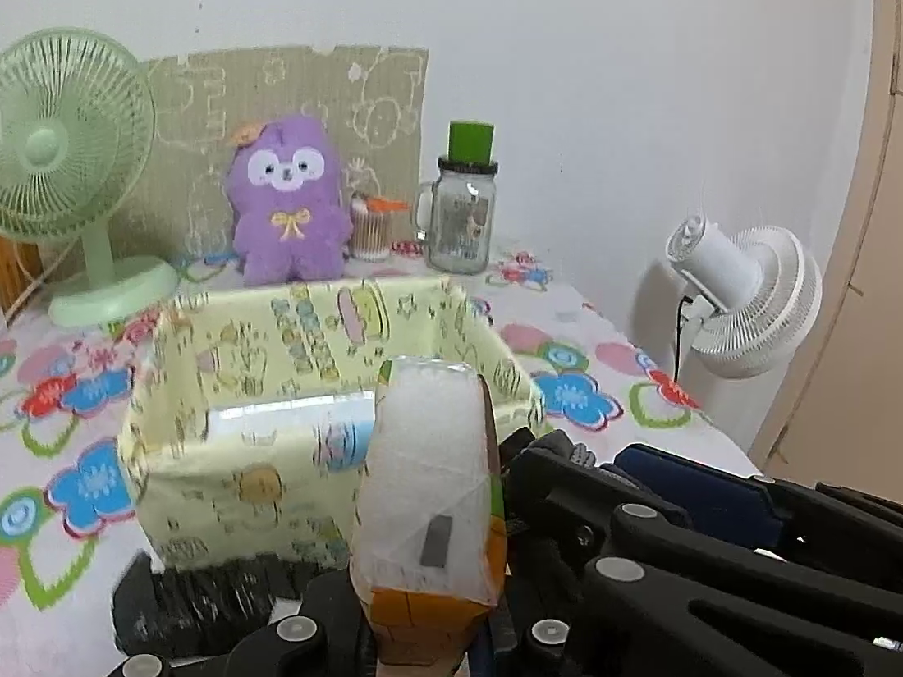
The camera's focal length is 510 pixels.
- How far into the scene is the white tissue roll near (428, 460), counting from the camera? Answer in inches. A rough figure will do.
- 4 in.
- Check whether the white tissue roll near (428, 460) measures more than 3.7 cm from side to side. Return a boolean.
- False
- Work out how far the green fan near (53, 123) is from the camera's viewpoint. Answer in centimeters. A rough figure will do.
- 31 cm.
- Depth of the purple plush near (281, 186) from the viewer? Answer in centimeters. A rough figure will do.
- 52 cm.
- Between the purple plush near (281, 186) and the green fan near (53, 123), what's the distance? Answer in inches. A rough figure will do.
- 11 in.
